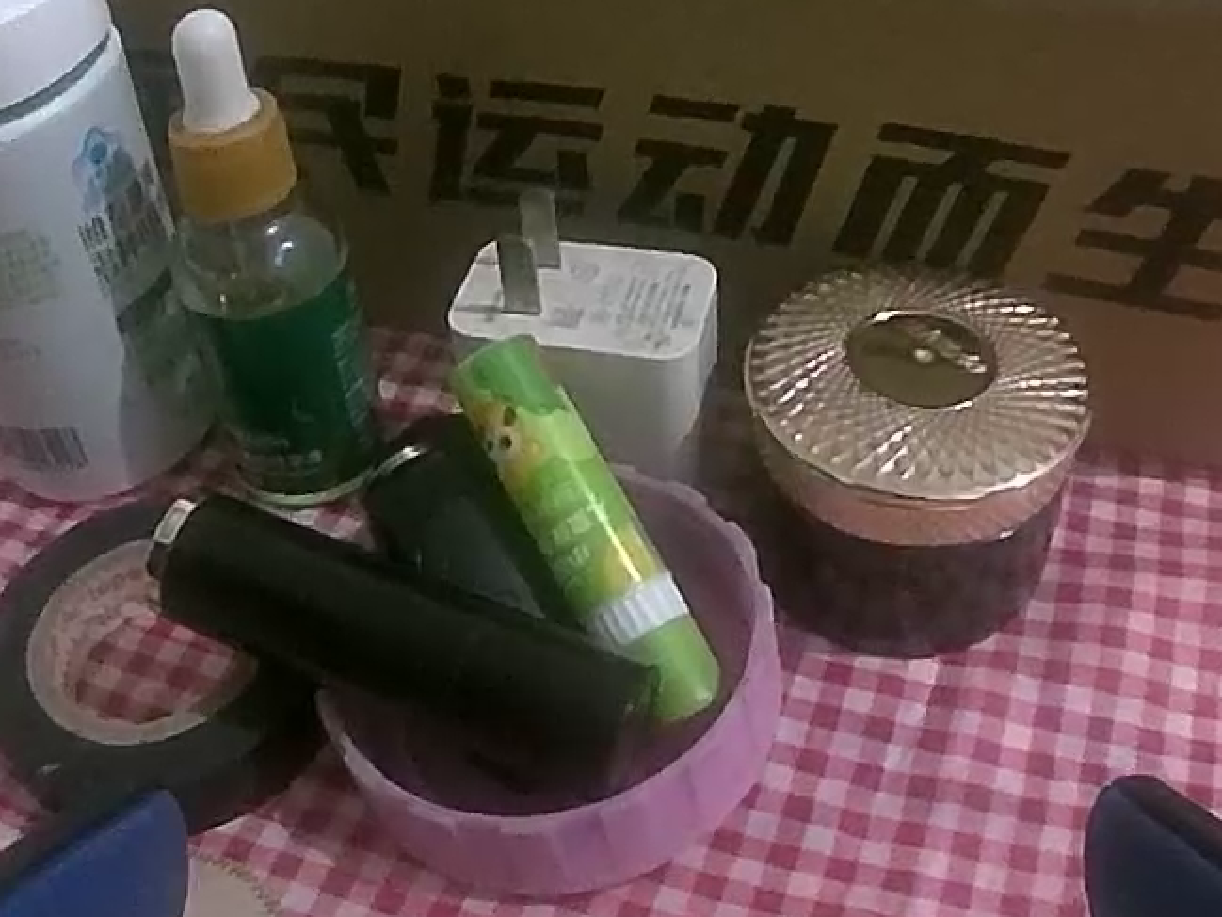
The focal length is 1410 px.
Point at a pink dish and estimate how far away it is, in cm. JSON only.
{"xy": [565, 842], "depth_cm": 19.3}
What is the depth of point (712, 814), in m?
0.207
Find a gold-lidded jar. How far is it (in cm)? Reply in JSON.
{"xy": [917, 454], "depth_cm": 21.1}
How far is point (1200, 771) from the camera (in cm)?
21.5
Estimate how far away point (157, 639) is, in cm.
24.0
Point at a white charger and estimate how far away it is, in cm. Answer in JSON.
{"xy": [588, 332], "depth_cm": 22.6}
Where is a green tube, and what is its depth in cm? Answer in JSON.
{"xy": [588, 520], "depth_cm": 20.8}
